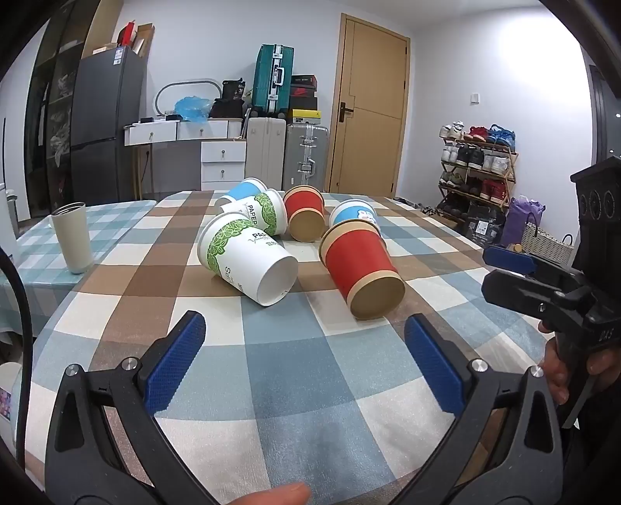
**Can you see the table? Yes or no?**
Yes

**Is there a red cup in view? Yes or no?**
Yes

